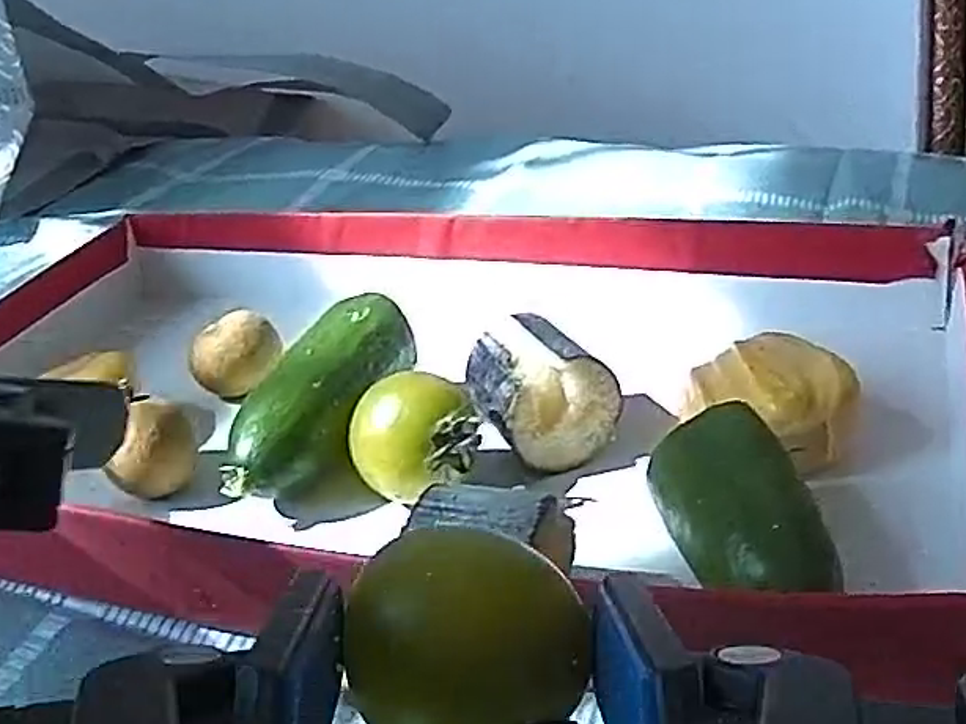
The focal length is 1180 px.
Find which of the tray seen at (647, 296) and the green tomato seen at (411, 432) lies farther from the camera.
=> tray
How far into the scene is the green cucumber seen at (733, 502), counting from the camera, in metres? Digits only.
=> 0.250
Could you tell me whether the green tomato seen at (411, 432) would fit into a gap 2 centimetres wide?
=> no
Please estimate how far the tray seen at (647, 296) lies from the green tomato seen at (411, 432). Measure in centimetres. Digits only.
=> 12.3
